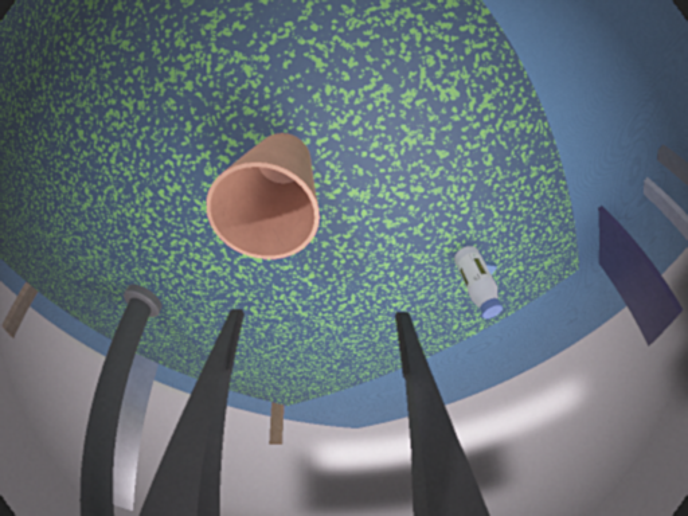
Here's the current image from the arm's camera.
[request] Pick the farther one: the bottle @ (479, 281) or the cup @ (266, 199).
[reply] When the bottle @ (479, 281) and the cup @ (266, 199) are compared by camera distance, the farther is the bottle.
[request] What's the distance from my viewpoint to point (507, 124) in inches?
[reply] From the viewpoint of this photo, point (507, 124) is 9.3 inches away.
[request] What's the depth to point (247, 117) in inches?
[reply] The estimated depth of point (247, 117) from the camera is 9.0 inches.
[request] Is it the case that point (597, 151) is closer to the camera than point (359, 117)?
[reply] no
